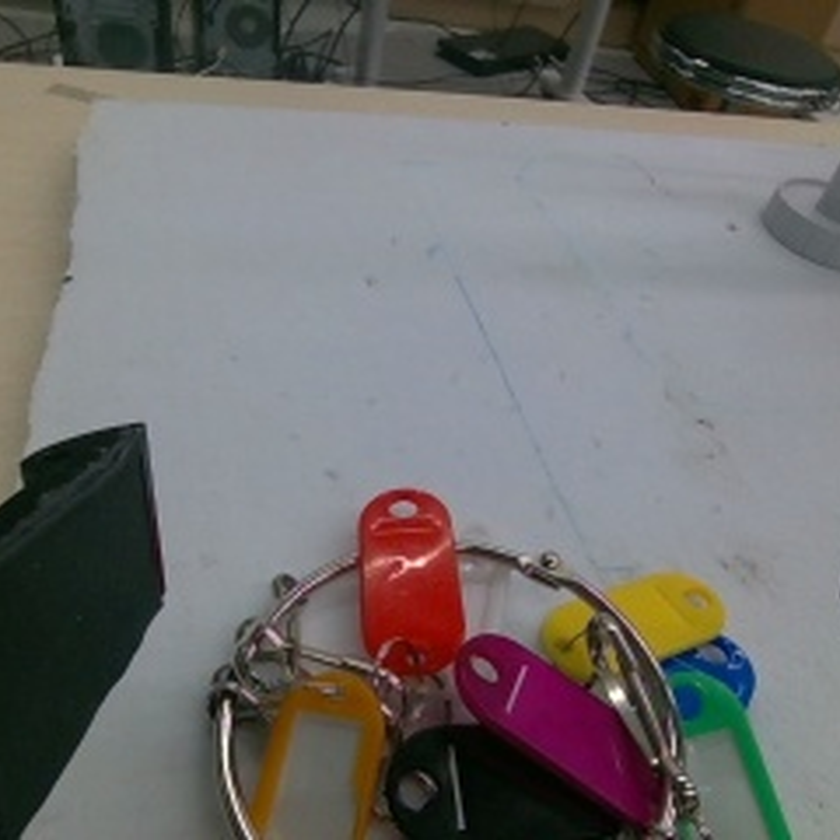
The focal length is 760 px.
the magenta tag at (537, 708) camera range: 0.14 m
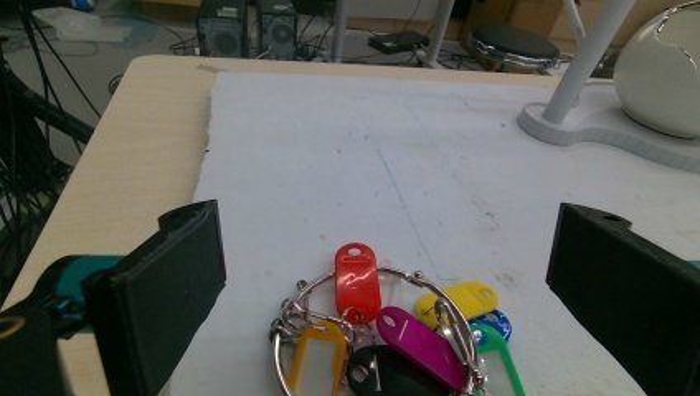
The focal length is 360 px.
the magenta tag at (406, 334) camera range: 0.16 m
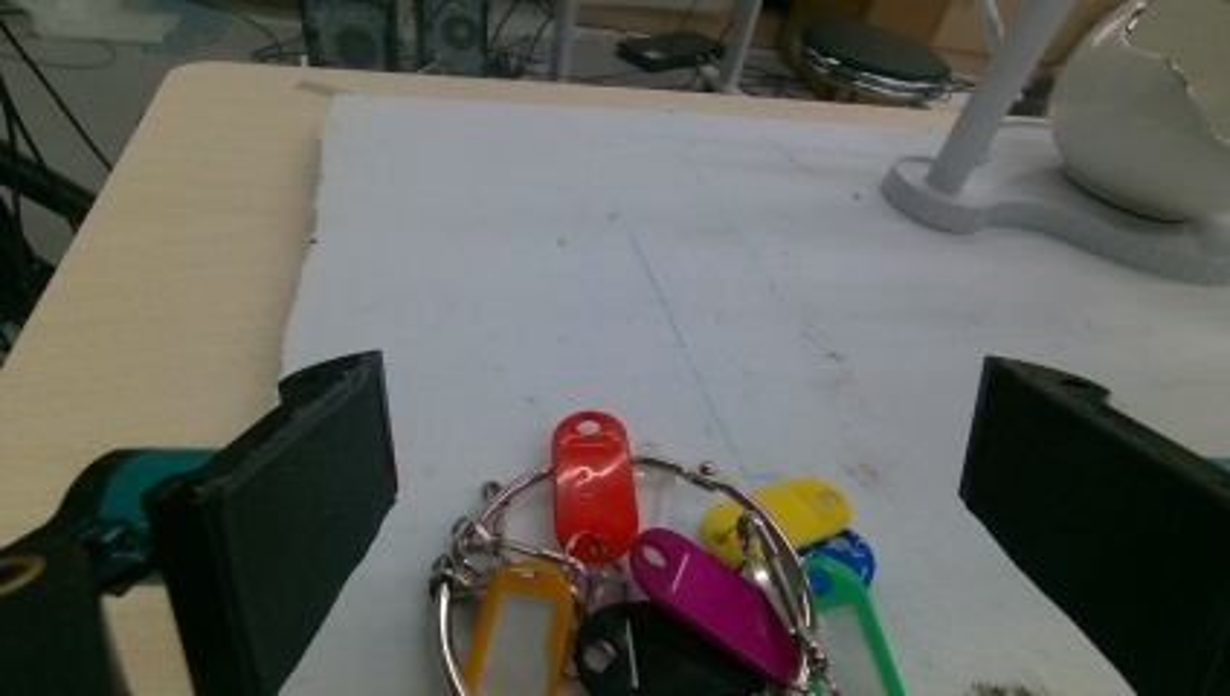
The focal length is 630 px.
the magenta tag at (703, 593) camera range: 0.15 m
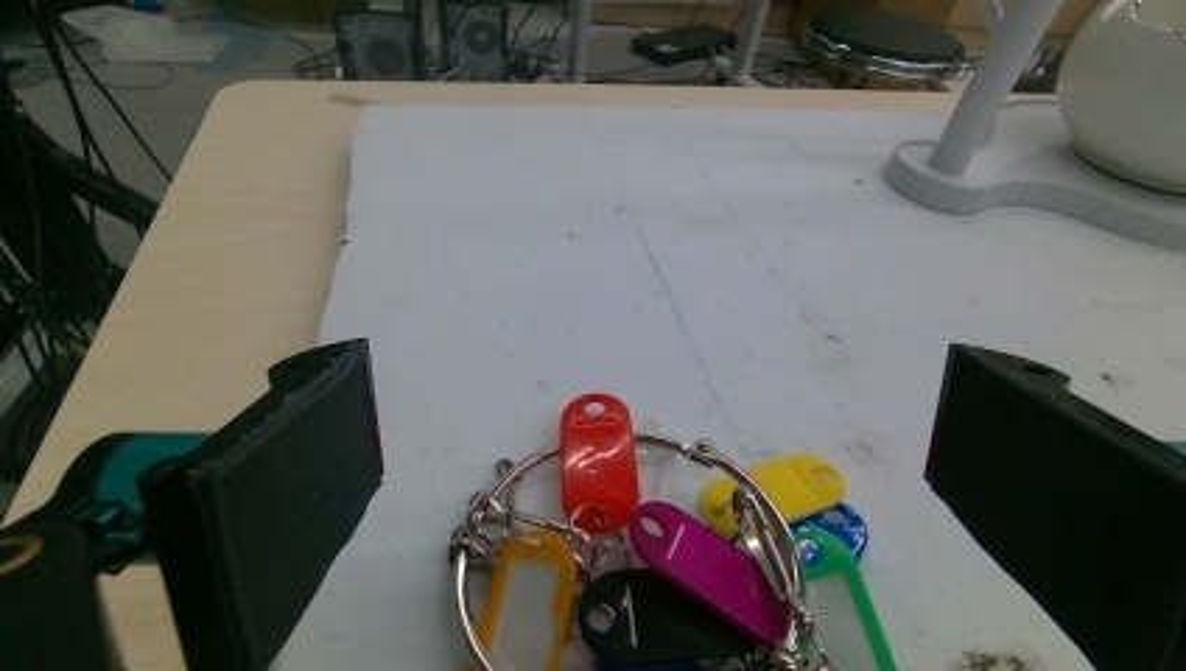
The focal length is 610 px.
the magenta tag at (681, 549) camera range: 0.15 m
